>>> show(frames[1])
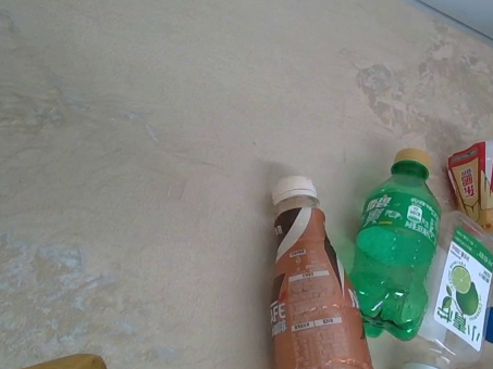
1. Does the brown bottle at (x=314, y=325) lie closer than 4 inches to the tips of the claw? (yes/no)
No
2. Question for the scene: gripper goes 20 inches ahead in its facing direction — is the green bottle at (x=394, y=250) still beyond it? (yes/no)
No
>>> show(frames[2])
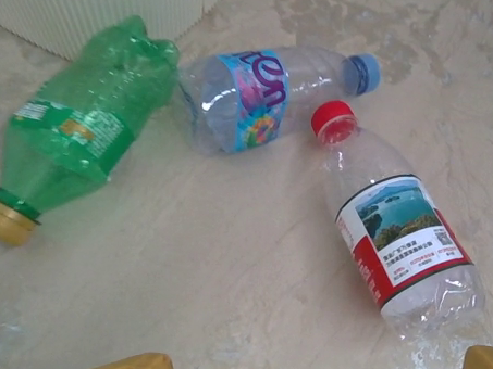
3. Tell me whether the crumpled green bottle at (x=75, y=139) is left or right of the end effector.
Left
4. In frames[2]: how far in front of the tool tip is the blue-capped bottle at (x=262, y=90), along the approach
8.2 inches
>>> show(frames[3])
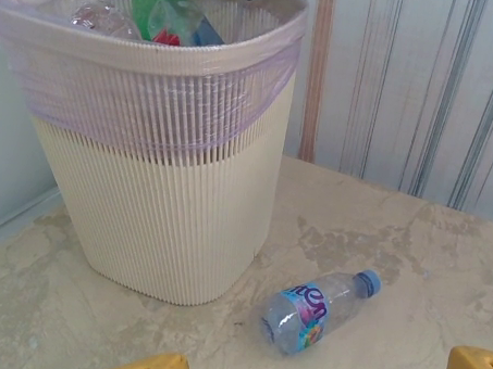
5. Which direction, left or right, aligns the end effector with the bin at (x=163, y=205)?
Left
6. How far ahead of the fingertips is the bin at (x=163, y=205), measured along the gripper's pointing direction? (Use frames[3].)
11.0 inches
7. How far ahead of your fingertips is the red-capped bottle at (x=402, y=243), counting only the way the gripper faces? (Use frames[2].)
5.5 inches
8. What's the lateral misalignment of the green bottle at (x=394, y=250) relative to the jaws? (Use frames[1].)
Right by 2.3 inches
